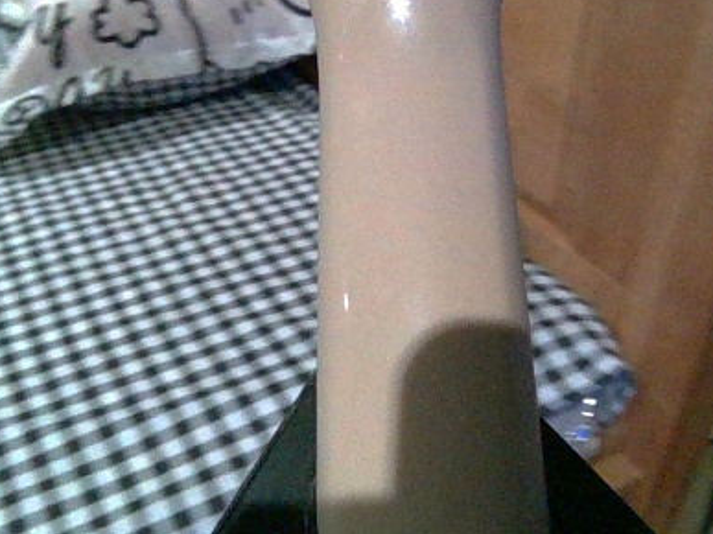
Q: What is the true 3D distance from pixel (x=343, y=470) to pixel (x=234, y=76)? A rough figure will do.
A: 30 inches
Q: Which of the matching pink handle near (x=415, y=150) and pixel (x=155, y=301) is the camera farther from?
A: Pixel (x=155, y=301)
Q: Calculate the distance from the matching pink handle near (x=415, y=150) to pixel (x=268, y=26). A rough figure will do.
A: 31 inches
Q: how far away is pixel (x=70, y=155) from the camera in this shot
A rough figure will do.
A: 30 inches
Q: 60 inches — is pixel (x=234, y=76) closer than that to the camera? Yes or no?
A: Yes
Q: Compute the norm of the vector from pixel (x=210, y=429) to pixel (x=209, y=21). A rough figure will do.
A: 19 inches
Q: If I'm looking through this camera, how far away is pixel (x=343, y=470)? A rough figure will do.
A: 3 inches
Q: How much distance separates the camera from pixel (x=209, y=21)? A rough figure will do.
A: 31 inches
